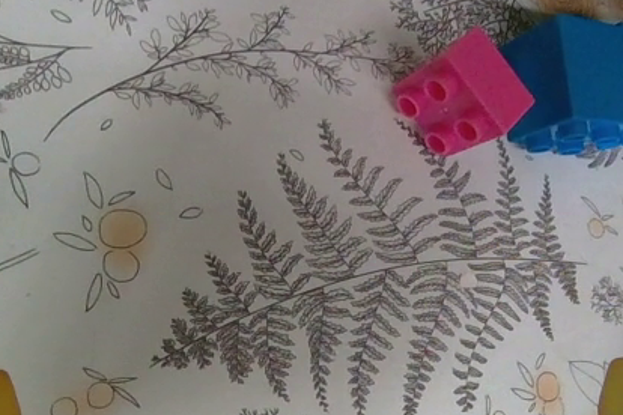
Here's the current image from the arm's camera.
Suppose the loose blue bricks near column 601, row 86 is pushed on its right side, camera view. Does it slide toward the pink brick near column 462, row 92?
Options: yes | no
yes
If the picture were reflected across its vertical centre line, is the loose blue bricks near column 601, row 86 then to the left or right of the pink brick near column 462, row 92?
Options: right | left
left
